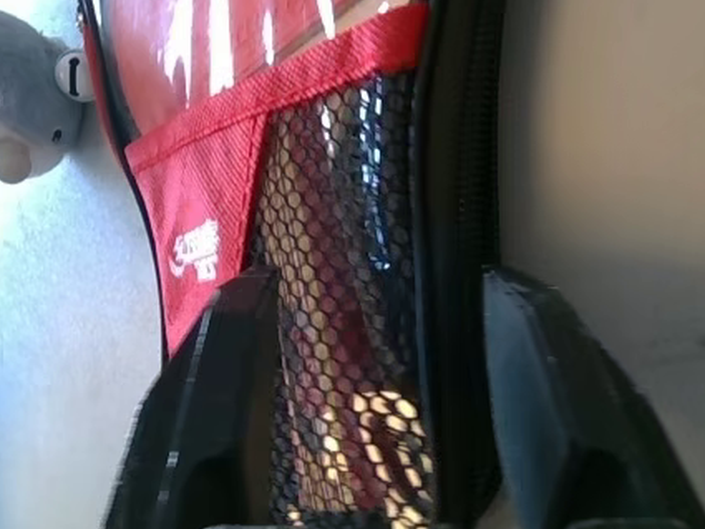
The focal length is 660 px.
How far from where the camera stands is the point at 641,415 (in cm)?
8.5

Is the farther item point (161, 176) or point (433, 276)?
point (161, 176)

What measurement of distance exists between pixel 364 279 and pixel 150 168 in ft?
0.342

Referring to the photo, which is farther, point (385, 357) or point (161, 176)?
point (161, 176)

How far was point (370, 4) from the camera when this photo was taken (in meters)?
0.156

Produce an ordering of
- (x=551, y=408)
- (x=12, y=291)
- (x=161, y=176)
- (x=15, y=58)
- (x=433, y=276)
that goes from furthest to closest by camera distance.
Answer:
1. (x=12, y=291)
2. (x=15, y=58)
3. (x=161, y=176)
4. (x=433, y=276)
5. (x=551, y=408)

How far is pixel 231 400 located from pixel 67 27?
0.961 feet

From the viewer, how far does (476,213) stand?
14.0 centimetres

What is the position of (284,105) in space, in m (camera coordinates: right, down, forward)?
(-0.017, -0.039, 0.159)

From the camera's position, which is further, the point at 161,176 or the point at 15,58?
the point at 15,58

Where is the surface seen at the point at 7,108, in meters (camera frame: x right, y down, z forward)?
(-0.151, -0.068, 0.277)

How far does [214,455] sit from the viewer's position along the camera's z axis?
0.078m

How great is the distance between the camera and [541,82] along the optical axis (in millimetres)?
141

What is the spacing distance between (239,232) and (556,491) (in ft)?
0.348

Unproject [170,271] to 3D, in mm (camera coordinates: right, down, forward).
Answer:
(-54, 2, 192)

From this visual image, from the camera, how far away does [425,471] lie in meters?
0.134

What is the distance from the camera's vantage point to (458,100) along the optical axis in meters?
0.136

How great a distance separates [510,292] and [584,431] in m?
0.033

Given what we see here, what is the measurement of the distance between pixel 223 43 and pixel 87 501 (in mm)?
222

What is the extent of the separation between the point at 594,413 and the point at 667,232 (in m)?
0.054

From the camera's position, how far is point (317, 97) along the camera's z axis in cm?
15.2

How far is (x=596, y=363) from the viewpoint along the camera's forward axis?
93 mm

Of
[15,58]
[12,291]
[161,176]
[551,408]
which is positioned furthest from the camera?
[12,291]
